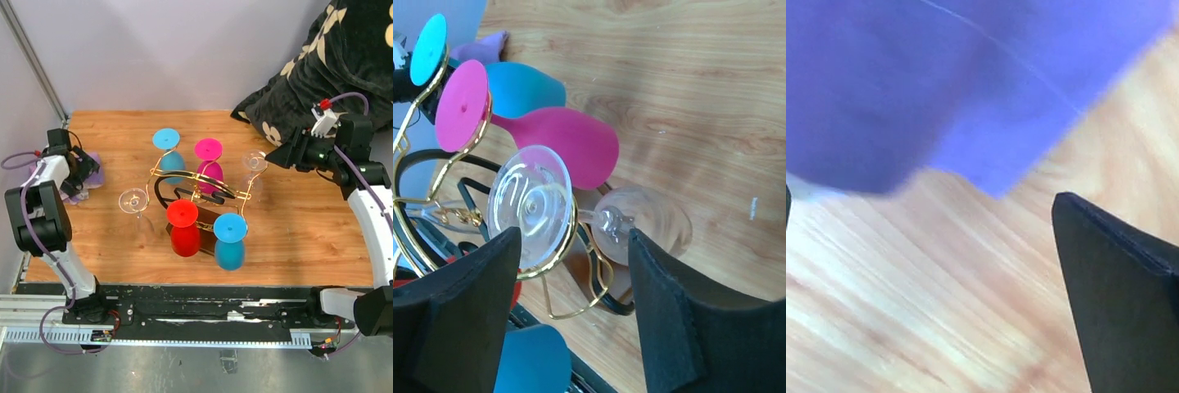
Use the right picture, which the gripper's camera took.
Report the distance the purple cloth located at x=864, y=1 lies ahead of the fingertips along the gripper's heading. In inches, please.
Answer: Approximately 0.6 inches.
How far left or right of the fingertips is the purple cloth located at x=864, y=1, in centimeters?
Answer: I'd say 1.3 centimeters left.
